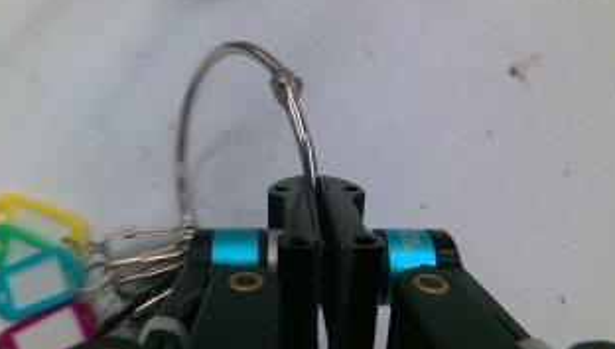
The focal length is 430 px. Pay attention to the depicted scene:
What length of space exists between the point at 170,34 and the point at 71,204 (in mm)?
83

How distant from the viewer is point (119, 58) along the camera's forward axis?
17.9cm

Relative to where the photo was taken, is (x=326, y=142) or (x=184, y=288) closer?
(x=184, y=288)

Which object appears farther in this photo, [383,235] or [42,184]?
[42,184]

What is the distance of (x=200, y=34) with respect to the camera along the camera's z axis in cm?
18.1

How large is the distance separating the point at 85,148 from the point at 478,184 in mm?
158

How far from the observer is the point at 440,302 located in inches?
2.65

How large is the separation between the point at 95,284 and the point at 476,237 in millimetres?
146

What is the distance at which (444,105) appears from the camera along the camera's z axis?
0.174 m

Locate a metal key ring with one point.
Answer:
(241, 113)

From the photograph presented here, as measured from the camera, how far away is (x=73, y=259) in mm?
161

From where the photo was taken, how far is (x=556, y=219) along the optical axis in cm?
16.4

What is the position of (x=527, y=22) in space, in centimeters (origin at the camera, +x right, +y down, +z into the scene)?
(8.7, -6.0, 18.0)

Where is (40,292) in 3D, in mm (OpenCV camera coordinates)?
(-106, 47, 157)

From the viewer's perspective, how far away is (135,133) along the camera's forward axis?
0.567 feet

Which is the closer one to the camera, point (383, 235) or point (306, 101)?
point (383, 235)

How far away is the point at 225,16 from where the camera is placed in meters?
0.183

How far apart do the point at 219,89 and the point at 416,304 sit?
13.4 centimetres
